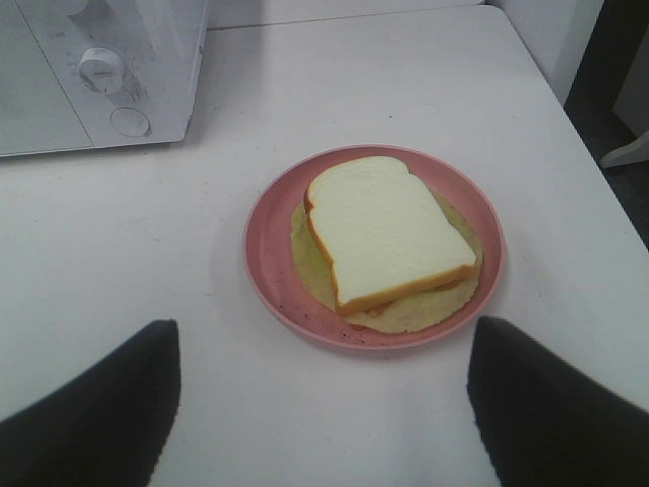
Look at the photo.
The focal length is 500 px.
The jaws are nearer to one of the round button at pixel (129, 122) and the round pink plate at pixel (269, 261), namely the round pink plate.
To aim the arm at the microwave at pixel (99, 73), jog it 18.5 centimeters left and 3.6 centimeters up.
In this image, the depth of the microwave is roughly 43.8 centimeters.
